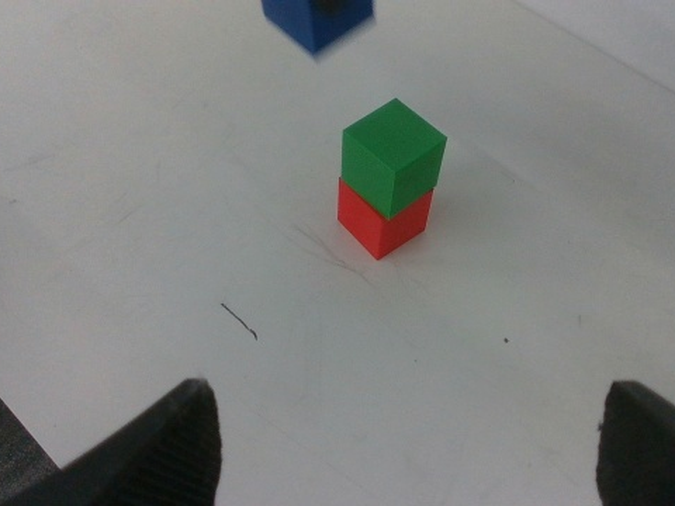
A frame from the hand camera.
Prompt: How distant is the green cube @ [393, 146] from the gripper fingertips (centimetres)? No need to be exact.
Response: Roughly 31 cm

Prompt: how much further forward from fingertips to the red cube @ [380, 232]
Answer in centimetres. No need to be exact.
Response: Roughly 33 cm

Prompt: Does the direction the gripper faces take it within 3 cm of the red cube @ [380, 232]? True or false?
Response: False

